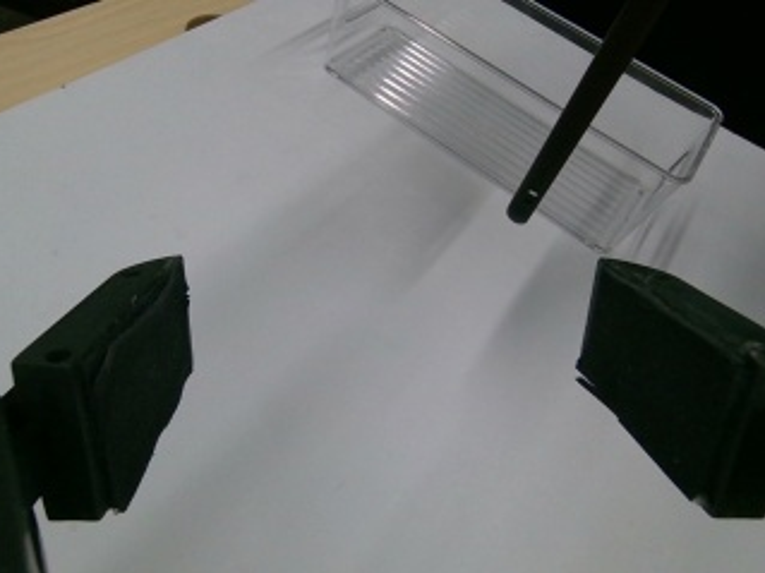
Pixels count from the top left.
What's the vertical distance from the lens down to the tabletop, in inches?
9.7 inches.
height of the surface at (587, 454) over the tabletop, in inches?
0.0 inches.
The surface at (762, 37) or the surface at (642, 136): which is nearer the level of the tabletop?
The surface at (642, 136).
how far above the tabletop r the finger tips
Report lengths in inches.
6.1 inches.
